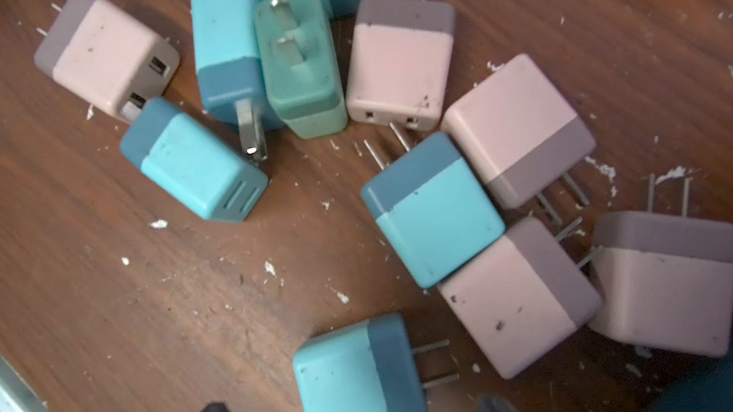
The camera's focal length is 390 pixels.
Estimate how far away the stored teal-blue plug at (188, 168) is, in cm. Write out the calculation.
Physical span ≈ 2.8 cm
Edges: (170, 193), (214, 135)
Apparent span = √((214 - 170)² + (193 - 135)²) = 73 px
Distance from the camera = focal length · physical span / apparent span = 390 · 2.8 / 73 = 15.0 cm
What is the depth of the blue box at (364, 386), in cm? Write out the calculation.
Physical span ≈ 4.8 cm
Edges: (302, 403), (417, 372)
Apparent span = √((417 - 302)² + (403 - 372)²) = 119 px
Distance from the camera = focal length · physical span / apparent span = 390 · 4.8 / 119 = 15.7 cm
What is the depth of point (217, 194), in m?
0.158
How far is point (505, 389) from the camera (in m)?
0.174
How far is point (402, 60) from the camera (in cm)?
17.4
